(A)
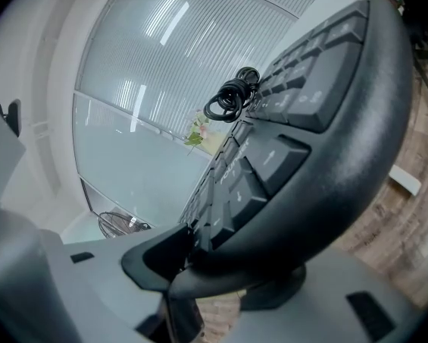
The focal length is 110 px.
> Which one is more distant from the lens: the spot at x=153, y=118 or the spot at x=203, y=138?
spot at x=153, y=118
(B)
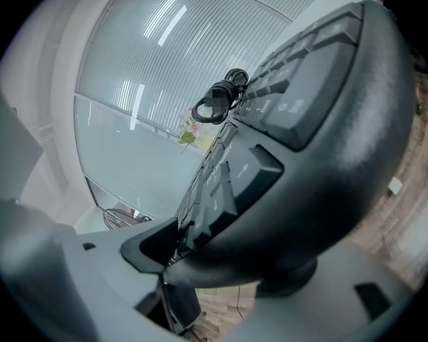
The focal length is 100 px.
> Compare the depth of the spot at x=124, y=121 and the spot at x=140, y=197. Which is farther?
spot at x=140, y=197
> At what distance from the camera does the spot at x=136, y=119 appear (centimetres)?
58.5
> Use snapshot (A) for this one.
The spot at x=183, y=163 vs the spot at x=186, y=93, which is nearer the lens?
spot at x=186, y=93
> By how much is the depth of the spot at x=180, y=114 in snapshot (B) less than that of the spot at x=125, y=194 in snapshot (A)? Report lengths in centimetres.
44.8
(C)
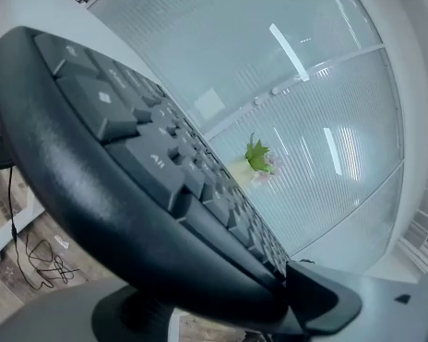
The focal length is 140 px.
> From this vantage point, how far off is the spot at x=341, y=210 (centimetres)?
79.7
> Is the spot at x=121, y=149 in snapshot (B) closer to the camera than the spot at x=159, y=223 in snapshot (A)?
yes
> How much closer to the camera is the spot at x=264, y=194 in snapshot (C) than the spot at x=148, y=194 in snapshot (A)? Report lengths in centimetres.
23.3
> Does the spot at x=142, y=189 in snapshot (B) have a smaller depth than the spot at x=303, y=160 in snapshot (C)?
no
